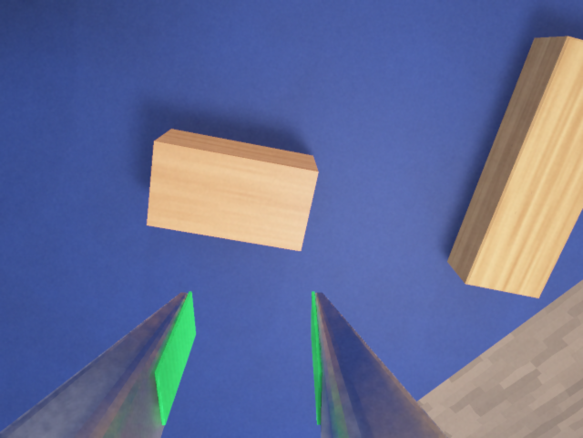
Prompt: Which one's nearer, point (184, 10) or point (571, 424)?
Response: point (184, 10)

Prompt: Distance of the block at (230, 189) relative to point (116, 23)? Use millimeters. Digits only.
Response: 101

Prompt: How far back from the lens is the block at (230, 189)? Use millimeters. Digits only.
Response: 212

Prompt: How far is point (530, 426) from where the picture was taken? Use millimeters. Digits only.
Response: 1408

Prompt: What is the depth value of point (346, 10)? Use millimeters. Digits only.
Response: 217

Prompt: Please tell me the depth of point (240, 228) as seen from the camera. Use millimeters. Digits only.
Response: 220

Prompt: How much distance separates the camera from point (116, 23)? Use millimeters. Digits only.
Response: 217

